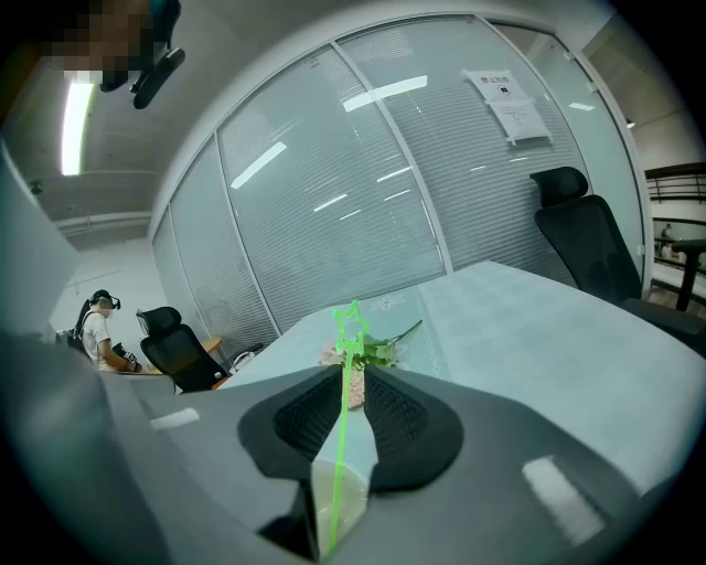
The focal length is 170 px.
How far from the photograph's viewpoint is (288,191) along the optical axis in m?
0.845

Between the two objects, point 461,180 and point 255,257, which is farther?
point 255,257

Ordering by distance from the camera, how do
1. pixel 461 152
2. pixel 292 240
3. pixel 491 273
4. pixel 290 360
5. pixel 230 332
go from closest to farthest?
pixel 290 360
pixel 491 273
pixel 461 152
pixel 292 240
pixel 230 332

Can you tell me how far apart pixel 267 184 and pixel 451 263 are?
3.660 feet

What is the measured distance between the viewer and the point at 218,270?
1182 millimetres

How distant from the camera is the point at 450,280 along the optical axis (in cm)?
62.7

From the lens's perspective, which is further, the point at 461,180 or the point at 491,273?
the point at 461,180

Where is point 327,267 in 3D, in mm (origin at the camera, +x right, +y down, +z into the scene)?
(-142, -76, 890)

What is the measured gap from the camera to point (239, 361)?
0.892m

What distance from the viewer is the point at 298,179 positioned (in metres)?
0.812

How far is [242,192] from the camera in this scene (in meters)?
0.934

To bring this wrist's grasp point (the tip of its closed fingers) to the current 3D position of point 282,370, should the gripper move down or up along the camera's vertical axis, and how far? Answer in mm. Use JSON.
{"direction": "down", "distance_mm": 205}

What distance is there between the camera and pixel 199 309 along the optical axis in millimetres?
1455

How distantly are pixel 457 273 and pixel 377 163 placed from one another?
0.626 metres

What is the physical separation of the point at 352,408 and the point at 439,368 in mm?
164

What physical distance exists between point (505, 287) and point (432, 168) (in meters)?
0.601

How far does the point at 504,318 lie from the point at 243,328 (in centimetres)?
164.2

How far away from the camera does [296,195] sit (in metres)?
0.840

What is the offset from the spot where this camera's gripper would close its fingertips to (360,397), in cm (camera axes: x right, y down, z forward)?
(1.8, 13.4, 13.2)

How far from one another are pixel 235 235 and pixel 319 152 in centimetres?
80.8

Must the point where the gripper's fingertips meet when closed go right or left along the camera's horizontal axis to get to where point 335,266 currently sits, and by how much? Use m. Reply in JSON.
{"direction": "left", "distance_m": 0.086}

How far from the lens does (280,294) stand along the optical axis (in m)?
1.031

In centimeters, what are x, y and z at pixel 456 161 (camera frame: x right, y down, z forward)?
(47.5, -55.7, 60.5)

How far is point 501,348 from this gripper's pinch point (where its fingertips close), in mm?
295

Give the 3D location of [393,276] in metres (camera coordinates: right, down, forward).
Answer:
(0.194, -0.026, 0.802)

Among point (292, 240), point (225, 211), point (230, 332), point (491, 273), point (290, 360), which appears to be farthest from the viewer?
point (230, 332)

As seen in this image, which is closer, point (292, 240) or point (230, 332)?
point (292, 240)
